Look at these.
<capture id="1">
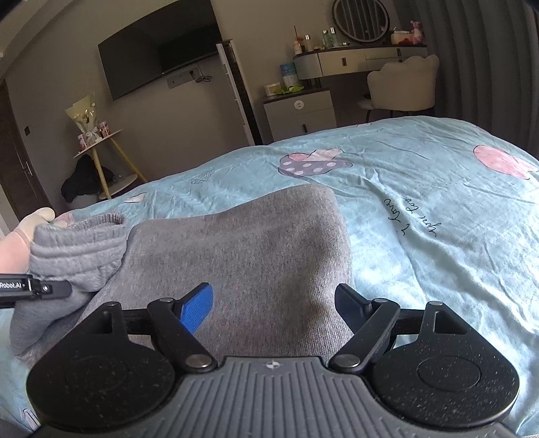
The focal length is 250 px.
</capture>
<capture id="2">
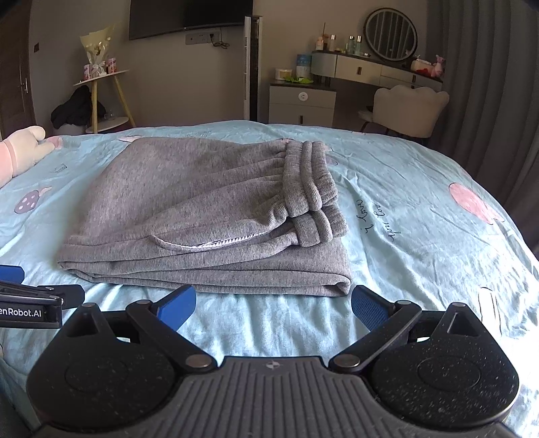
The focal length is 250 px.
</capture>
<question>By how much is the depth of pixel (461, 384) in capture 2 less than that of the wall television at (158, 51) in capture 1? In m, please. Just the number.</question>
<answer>1.288</answer>
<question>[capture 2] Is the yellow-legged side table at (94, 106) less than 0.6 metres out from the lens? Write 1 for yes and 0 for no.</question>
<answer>0</answer>
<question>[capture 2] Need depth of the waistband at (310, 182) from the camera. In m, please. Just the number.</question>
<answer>0.232</answer>
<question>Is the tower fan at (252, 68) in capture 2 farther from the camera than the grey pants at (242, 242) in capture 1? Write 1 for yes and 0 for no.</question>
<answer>1</answer>
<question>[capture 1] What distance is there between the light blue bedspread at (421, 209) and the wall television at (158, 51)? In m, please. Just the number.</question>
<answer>1.913</answer>
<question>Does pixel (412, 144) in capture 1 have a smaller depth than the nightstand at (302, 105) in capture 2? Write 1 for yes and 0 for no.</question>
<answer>1</answer>
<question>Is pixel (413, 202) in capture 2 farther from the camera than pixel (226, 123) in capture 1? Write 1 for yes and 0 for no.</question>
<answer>0</answer>
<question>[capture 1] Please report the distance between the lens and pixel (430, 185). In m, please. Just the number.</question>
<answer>0.299</answer>
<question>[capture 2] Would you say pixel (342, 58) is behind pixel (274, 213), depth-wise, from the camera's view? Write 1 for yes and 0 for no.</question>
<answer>1</answer>
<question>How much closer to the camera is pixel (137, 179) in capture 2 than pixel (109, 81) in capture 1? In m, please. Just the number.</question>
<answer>1.097</answer>
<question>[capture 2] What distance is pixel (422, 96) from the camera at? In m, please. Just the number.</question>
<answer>1.015</answer>
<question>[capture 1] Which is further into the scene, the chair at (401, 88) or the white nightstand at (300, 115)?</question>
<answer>white nightstand</answer>
